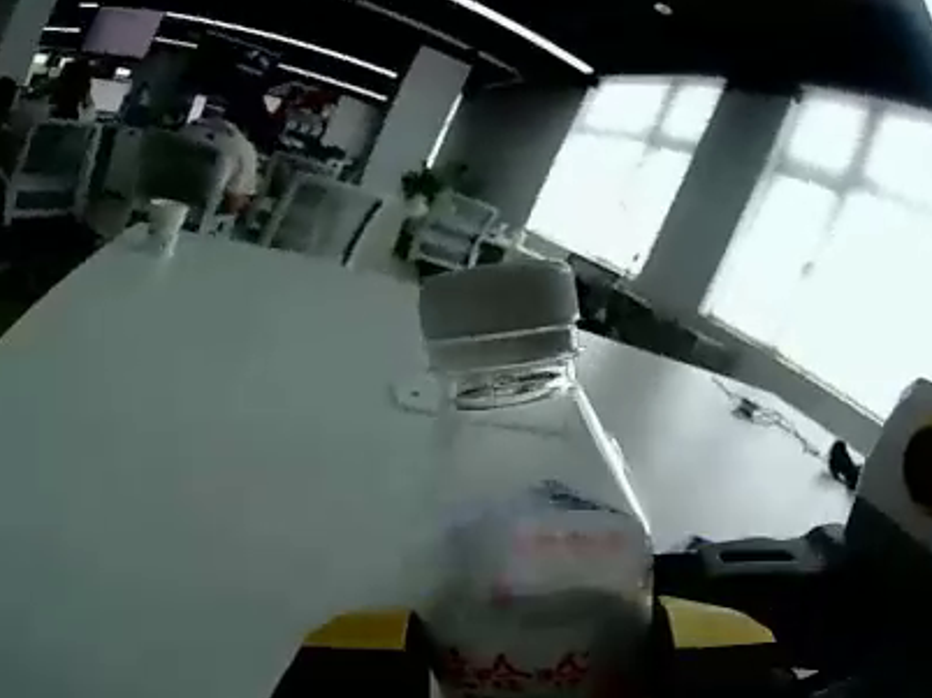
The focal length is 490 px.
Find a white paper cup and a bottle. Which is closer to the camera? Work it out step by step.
White paper cup: pixel (168, 214), depth ≈ 58.4 cm
Bottle: pixel (534, 550), depth ≈ 8.7 cm
Comparison: 8.7 < 58.4
Closer to the camera: bottle
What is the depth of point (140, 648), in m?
0.159
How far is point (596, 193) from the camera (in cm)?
390.8
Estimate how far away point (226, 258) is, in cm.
71.3
